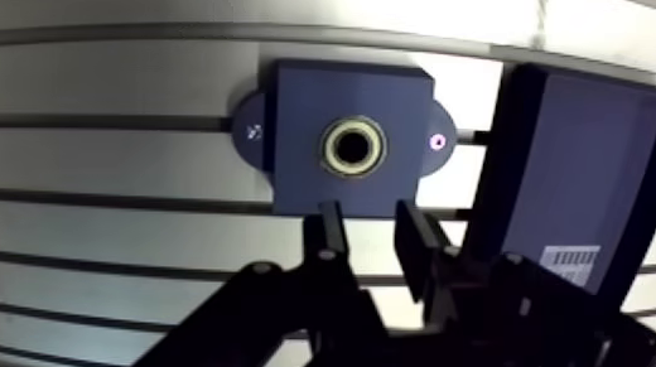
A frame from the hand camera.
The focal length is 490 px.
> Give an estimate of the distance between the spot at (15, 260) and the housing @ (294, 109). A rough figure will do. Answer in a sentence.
The estimated distance from the housing @ (294, 109) to the spot at (15, 260) is 224 mm.
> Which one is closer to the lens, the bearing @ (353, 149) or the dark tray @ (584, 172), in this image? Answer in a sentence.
Comparing how far the bearing @ (353, 149) and the dark tray @ (584, 172) are from the camera, the nearer is the bearing.
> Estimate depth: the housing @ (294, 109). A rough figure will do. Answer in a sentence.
Relative to the camera, the housing @ (294, 109) sits at a depth of 225 mm.
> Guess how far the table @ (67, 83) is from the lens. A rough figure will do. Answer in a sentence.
Looking through the camera, the table @ (67, 83) is about 230 mm away.
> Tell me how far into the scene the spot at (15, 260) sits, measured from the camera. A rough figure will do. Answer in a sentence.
In this image, the depth of the spot at (15, 260) is roughly 281 mm.
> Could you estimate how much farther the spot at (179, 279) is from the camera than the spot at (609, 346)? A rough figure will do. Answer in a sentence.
Relative to the camera, the spot at (179, 279) is deeper than the spot at (609, 346) by 193 mm.
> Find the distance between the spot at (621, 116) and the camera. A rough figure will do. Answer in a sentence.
The camera sees the spot at (621, 116) at a depth of 262 mm.
